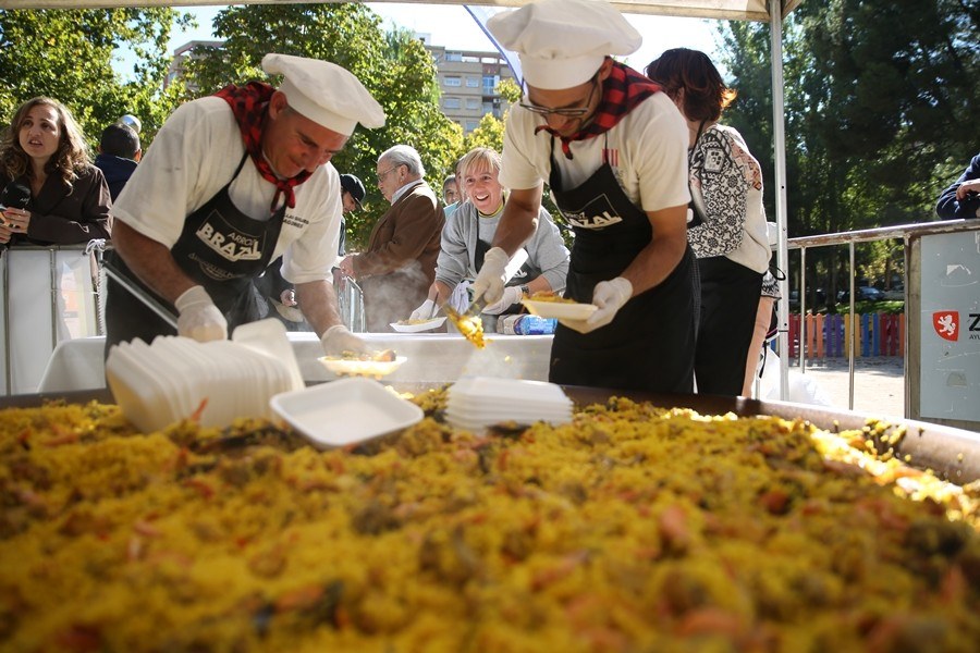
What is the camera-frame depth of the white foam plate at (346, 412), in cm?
185.2
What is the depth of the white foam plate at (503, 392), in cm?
203.3
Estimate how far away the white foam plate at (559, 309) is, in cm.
240.6
